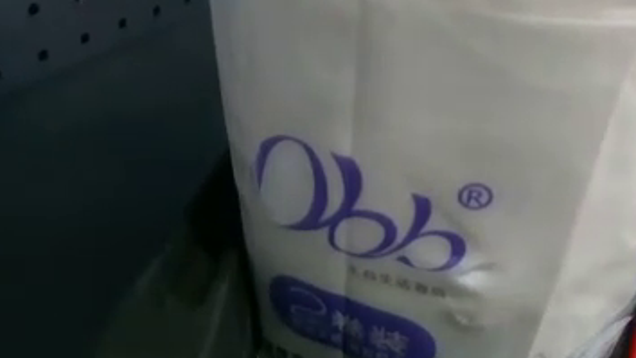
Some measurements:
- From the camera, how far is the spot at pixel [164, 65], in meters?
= 0.348
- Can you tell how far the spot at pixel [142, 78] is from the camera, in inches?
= 13.2
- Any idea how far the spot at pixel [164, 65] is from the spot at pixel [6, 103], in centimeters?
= 8.3
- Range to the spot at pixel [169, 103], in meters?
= 0.327
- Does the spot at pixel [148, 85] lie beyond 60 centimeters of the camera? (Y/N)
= N
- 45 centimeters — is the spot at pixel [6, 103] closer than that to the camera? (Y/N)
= Y
